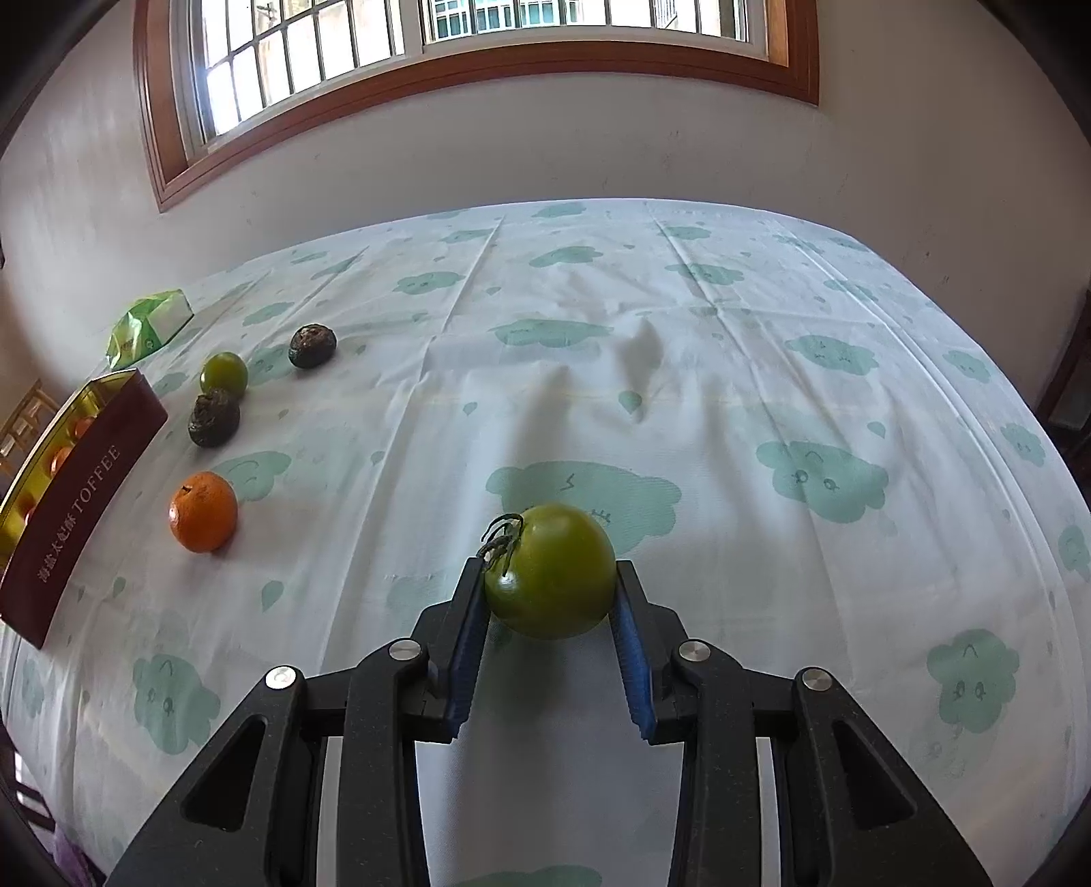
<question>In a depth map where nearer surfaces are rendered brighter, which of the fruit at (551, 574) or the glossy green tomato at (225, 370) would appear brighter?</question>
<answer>the fruit</answer>
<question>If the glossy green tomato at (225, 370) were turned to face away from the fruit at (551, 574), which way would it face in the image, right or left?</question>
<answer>left</answer>
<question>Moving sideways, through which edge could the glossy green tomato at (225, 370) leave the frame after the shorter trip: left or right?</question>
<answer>left</answer>
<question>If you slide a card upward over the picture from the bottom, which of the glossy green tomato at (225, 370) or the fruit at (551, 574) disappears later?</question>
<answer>the glossy green tomato</answer>
